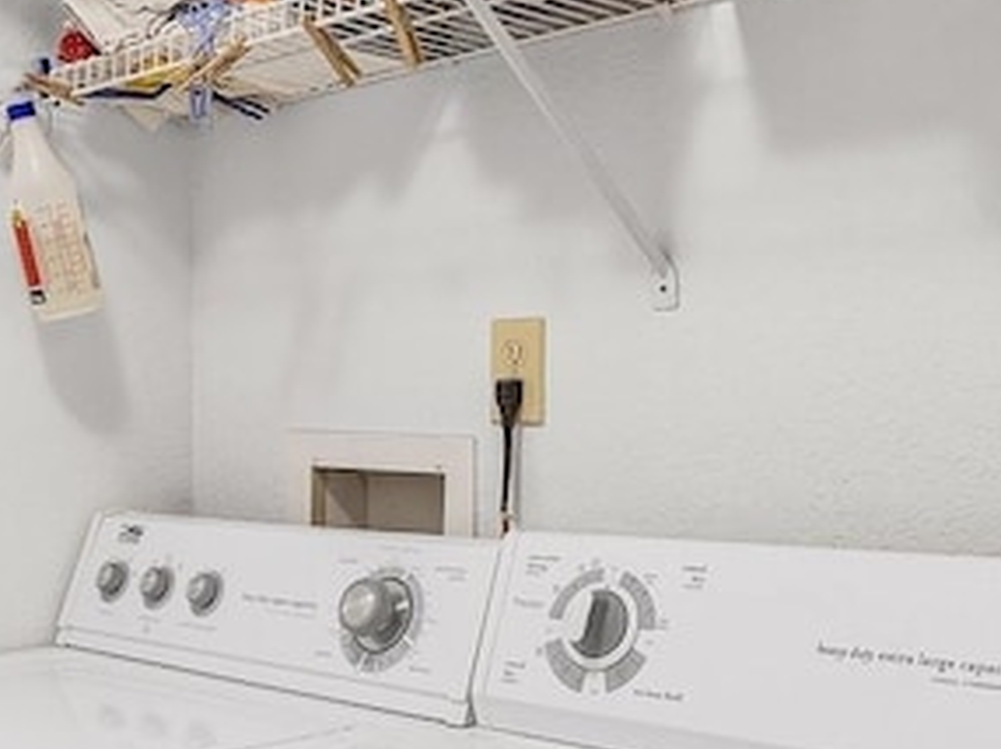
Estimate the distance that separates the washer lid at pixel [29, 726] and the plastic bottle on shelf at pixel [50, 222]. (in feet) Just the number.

2.1

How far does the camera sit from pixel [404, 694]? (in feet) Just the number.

5.3

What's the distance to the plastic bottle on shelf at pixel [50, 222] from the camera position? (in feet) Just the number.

6.5

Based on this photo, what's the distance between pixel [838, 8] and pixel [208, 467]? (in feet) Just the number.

3.1

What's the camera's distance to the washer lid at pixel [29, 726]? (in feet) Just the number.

5.2

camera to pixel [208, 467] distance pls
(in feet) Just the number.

7.2

